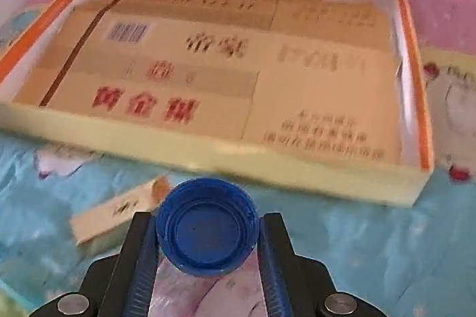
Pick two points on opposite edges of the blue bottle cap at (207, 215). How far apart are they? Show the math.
True size ≈ 3.0 cm
Edge pixels: (207, 178), (207, 277)
Size in the image = 277 - 178 = 99 px
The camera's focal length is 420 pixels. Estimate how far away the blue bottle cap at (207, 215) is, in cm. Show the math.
Depth = focal length · true size / size in the image = 420 · 3.0 / 99 = 12.7 cm
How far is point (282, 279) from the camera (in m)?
0.085
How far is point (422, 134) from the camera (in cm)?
22.6
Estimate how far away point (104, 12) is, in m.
0.366
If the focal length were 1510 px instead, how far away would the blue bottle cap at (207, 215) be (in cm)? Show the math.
Depth = focal length · true size / size in the image = 1510 · 3.0 / 99 = 45.8 cm
